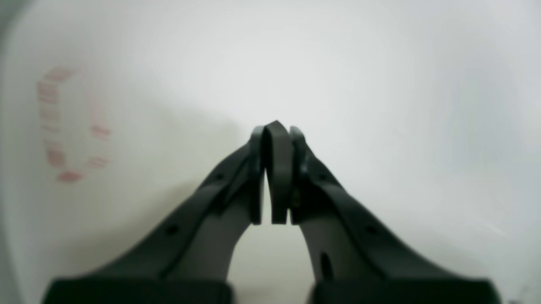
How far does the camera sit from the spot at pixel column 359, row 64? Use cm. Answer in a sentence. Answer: In camera coordinates, the spot at pixel column 359, row 64 has a depth of 19.0 cm.
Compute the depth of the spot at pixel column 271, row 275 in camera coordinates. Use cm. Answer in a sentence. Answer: The spot at pixel column 271, row 275 appears at a camera distance of 20.1 cm.
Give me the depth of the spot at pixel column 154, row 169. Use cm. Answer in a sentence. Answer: The camera is separated from the spot at pixel column 154, row 169 by 24.8 cm.
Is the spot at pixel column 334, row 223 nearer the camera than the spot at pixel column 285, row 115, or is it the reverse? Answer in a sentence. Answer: Looking at the spot at pixel column 334, row 223 and the spot at pixel column 285, row 115, what sits nearer the lens is the spot at pixel column 334, row 223.
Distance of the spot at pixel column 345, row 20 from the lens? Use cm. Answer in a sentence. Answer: The picture puts the spot at pixel column 345, row 20 at a depth of 19.6 cm.
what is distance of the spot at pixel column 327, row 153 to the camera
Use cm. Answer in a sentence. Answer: The camera is separated from the spot at pixel column 327, row 153 by 19.4 cm.
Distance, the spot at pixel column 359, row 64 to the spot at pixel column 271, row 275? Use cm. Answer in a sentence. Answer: The distance separating the spot at pixel column 359, row 64 and the spot at pixel column 271, row 275 is roughly 19.6 cm.
